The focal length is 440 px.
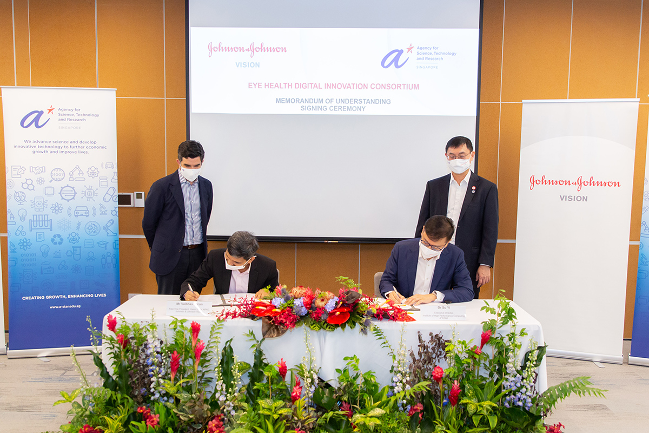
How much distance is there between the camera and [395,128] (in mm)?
3826

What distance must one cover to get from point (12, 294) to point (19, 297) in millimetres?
65

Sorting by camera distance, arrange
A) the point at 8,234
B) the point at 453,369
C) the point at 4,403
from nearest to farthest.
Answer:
the point at 453,369, the point at 4,403, the point at 8,234

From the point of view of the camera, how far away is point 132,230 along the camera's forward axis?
162 inches

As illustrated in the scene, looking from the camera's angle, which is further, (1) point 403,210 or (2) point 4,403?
(1) point 403,210

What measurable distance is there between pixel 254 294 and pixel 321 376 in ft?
2.28

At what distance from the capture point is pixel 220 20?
3746 millimetres

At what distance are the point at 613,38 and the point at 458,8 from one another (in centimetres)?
144

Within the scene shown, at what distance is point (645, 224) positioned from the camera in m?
3.59

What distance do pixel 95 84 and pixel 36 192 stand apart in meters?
1.12

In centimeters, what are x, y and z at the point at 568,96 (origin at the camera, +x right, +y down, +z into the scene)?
(218, -107, 395)

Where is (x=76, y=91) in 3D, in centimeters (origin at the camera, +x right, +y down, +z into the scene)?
(-196, -99, 349)

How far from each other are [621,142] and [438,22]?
175 cm

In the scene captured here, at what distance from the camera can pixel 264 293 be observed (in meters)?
2.38

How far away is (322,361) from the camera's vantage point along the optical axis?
2094 millimetres

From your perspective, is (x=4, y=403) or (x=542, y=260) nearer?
(x=4, y=403)

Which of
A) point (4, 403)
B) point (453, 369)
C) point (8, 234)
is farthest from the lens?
point (8, 234)

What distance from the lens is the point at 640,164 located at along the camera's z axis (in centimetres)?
401

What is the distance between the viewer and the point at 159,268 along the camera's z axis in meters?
3.25

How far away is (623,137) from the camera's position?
11.4 ft

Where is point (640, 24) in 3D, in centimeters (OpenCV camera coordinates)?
(278, -169, 388)

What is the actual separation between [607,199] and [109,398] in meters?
3.71

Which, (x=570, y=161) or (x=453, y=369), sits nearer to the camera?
(x=453, y=369)
